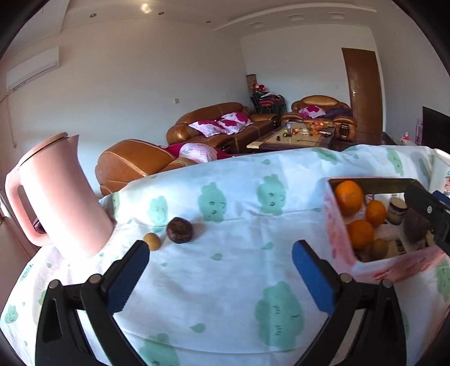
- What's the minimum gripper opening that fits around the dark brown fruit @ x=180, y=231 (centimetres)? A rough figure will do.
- 4 cm
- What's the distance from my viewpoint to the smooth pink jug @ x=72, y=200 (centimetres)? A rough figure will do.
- 21 cm
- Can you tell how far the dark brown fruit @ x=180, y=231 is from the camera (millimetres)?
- 224 mm
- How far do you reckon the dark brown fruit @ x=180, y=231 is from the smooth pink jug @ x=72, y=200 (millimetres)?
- 194 mm
